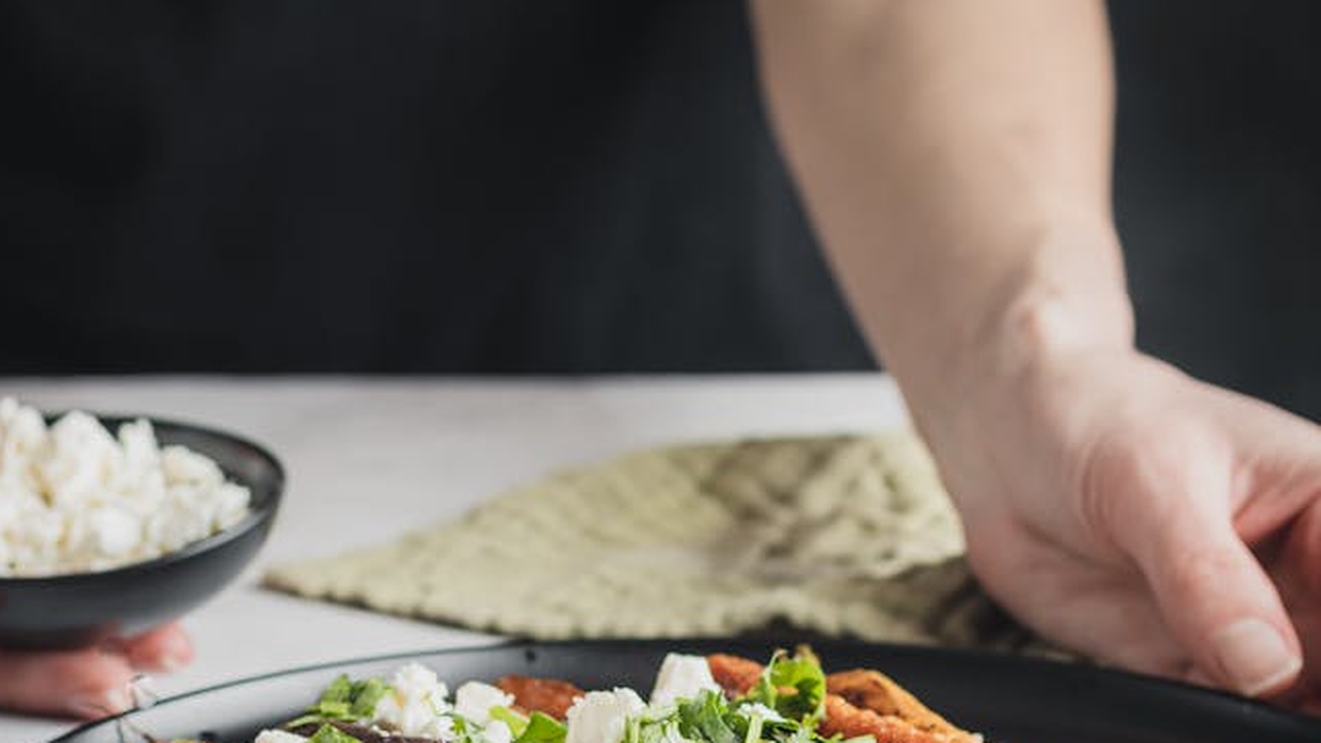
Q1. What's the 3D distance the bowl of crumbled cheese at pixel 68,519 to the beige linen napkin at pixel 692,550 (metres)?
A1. 0.224m

